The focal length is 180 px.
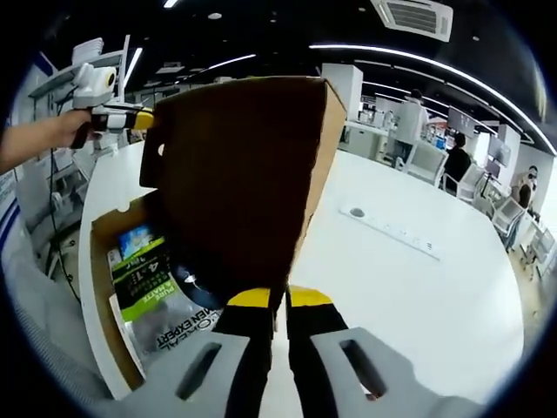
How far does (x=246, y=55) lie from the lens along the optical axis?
13.998 feet

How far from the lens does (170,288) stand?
0.486 feet

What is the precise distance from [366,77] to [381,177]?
21.461 ft

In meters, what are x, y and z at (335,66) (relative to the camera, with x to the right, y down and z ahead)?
(1.753, -4.363, 4.322)

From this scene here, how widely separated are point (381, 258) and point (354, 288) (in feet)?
0.327

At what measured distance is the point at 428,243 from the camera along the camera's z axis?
13.19 inches

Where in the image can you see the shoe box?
(109,287)

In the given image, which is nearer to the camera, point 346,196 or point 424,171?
point 346,196

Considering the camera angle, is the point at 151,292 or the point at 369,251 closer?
the point at 151,292

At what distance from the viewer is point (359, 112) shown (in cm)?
501.8

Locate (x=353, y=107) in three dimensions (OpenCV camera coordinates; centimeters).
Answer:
(230.7, -305.9, 477.7)

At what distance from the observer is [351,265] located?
0.291 meters

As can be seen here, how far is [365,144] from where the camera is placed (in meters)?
2.728

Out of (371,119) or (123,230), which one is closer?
(123,230)

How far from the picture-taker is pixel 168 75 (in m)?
4.533

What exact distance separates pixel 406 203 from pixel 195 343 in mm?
638

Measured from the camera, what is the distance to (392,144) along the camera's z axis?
2362 mm

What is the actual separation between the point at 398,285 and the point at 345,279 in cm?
10.3

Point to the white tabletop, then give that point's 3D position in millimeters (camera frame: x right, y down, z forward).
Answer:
(418, 287), at (249, 147, 235)
